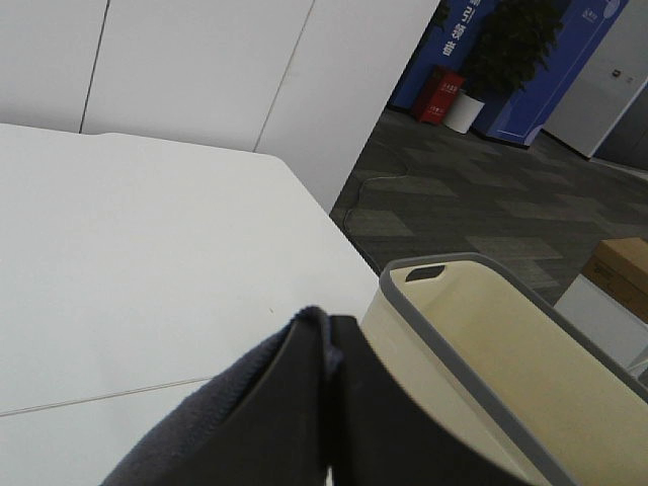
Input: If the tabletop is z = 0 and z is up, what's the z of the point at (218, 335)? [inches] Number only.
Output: 0.0
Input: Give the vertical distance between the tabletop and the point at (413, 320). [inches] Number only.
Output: 7.9
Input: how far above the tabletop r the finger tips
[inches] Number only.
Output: 15.7
